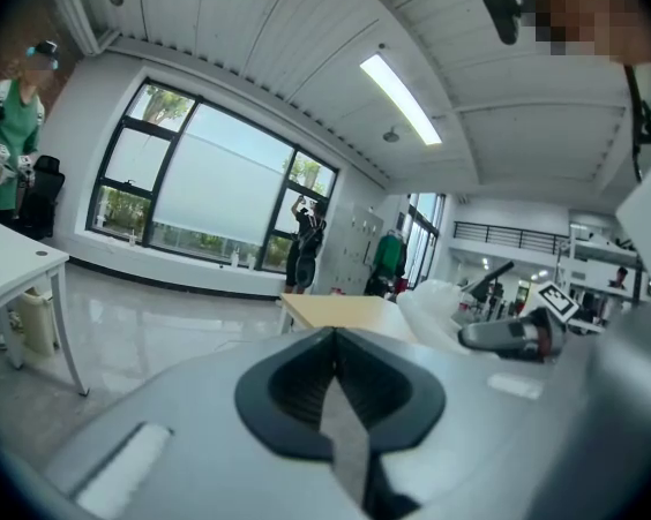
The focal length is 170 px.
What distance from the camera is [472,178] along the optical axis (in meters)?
1.86

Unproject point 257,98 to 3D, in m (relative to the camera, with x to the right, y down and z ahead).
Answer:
(-0.864, -1.978, 1.551)

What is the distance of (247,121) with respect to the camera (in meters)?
1.87

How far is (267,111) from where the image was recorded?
1.75 metres

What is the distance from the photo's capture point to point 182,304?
1.59 m

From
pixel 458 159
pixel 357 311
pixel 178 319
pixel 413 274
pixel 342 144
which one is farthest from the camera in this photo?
pixel 413 274

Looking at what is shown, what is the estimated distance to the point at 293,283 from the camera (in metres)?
2.36

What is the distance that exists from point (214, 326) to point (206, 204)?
1528 millimetres

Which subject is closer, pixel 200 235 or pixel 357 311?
pixel 357 311

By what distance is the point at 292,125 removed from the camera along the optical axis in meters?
1.99

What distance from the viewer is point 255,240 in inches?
97.30

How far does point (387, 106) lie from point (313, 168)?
1.55 meters

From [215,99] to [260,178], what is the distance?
4.123 ft

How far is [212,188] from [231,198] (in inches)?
11.20

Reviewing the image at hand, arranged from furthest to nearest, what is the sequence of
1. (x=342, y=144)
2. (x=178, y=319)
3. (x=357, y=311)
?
(x=342, y=144) > (x=178, y=319) > (x=357, y=311)

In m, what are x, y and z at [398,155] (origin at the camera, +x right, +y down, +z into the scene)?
(1.166, -1.660, 2.330)

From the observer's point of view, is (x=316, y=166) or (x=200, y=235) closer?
(x=200, y=235)

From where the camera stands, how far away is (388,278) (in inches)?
142.49

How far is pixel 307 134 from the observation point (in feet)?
7.06

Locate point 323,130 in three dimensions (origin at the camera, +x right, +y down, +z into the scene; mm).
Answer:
(-38, -1927, 2186)

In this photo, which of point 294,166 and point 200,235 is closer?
point 200,235

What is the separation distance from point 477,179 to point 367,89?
194.2 cm

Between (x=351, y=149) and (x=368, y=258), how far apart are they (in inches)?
75.08
